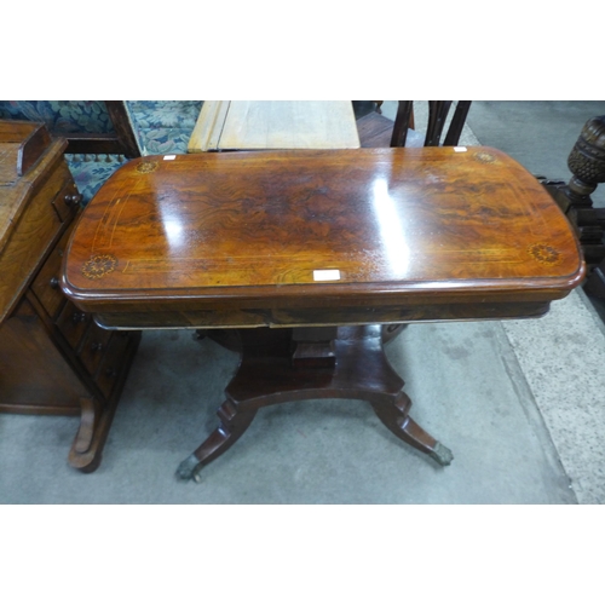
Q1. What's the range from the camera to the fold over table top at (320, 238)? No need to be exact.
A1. Roughly 1.0m from the viewpoint.

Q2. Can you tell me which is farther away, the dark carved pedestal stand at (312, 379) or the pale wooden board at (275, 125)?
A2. The pale wooden board is the farther one.

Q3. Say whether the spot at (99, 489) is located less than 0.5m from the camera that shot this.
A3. No.

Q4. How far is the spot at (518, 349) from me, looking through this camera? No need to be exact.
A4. Estimated at 1.5m.

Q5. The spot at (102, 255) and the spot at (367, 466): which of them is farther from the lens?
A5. The farther one is the spot at (367, 466).

